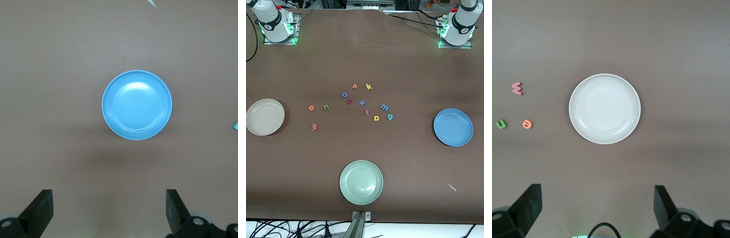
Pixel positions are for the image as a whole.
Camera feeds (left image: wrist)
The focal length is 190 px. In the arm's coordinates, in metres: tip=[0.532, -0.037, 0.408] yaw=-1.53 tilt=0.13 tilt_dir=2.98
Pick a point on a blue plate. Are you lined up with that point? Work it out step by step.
Blue plate: at (136, 105)
Going straight down, the gripper lands at: (122, 112)
Error right in the image: about 0.043 m
Error up in the image: about 0.020 m
Image right, in the arm's axes = (cos(yaw), sin(yaw)) = (cos(-1.53), sin(-1.53)) = (0.041, -0.999)
Image up, in the arm's axes = (-sin(yaw), cos(yaw)) = (0.999, 0.041)
Move = error right * image right + error up * image up = 0.043 * (0.041, -0.999) + 0.020 * (0.999, 0.041) = (0.022, -0.042) m
Target = tip + move = (0.532, -0.037) + (0.022, -0.042) = (0.554, -0.079) m
Length of the move = sqrt(0.022^2 + (-0.042)^2) = 0.047 m
Lined up (within 0.02 m)? 0.047 >= 0.02, so no
